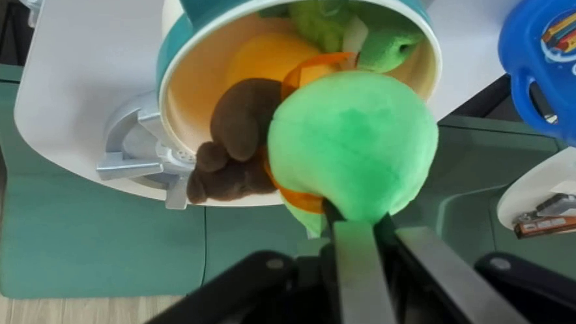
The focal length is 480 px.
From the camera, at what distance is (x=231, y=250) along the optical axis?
2039 mm

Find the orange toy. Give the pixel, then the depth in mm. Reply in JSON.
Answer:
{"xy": [266, 60], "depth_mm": 219}

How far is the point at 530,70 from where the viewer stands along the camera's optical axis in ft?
0.925

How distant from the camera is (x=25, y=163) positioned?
5.509ft

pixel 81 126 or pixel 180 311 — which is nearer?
pixel 180 311

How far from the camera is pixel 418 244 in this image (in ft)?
0.440

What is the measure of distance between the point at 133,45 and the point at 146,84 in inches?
1.37

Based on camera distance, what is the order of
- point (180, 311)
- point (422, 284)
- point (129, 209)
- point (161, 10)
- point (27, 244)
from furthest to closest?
1. point (129, 209)
2. point (27, 244)
3. point (161, 10)
4. point (422, 284)
5. point (180, 311)

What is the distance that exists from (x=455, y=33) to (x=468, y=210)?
7.273 feet

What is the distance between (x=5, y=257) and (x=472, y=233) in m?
2.003

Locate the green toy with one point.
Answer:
[354,139]

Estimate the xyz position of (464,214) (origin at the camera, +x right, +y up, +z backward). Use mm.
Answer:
(853, -257, -2359)

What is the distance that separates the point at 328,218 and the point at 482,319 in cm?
6.1

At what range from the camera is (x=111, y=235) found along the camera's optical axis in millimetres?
1795

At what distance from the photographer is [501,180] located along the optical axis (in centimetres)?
229.8

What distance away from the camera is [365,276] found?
4.18 inches

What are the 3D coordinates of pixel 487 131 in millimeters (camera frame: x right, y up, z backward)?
(908, 140, -2230)

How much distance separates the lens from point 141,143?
1.137ft

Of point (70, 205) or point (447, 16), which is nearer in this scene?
point (447, 16)
